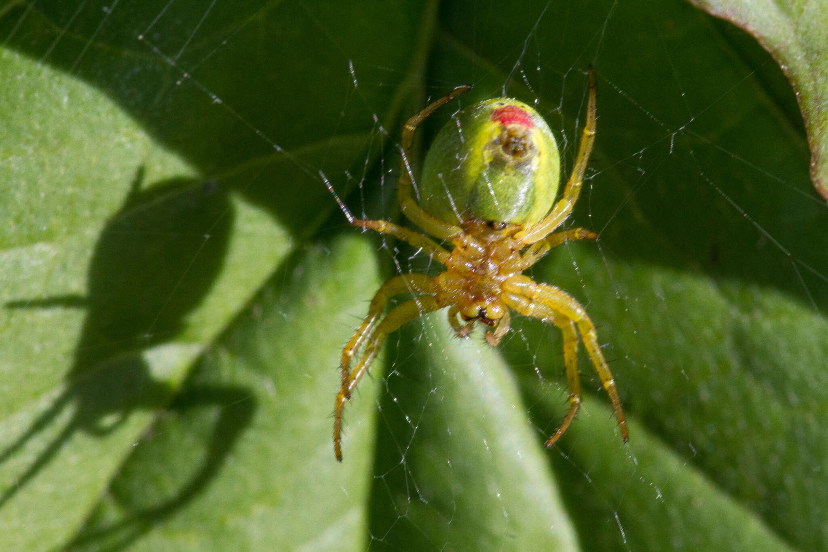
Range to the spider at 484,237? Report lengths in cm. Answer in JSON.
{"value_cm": 2.3}
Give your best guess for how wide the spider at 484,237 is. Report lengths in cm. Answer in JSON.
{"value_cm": 0.7}
